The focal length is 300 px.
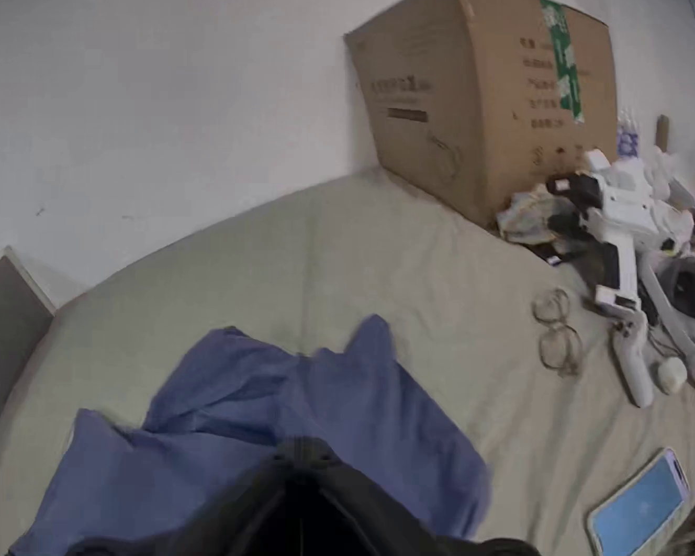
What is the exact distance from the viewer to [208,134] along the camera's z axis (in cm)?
83.0

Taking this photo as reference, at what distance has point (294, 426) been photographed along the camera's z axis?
0.950 feet

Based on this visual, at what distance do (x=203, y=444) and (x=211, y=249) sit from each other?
2.022 feet

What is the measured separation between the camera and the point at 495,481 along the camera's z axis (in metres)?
0.22

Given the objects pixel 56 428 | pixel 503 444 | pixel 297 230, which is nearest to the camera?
pixel 503 444

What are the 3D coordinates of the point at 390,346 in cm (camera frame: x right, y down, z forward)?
(5.7, 8.8, 38.1)

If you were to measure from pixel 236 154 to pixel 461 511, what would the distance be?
3.431ft

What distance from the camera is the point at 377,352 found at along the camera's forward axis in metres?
0.37

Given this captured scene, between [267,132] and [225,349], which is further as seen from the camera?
[267,132]

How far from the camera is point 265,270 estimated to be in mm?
613

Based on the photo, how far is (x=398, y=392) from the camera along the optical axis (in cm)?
32.4

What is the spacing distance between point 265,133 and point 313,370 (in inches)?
32.77

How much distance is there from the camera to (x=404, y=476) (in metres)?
0.24

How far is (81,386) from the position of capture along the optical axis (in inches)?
17.06

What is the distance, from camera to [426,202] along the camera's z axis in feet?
2.37

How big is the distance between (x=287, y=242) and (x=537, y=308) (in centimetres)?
53.9

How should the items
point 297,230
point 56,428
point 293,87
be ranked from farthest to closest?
point 293,87
point 297,230
point 56,428

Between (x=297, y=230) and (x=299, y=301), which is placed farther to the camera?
(x=297, y=230)

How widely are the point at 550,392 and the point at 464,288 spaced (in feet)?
0.69

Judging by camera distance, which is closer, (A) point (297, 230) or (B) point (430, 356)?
(B) point (430, 356)

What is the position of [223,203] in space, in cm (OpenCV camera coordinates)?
(-42.5, -27.0, 96.4)

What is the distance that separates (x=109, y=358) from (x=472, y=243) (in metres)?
0.80

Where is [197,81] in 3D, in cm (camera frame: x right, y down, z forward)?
(-43.6, -63.8, 73.0)
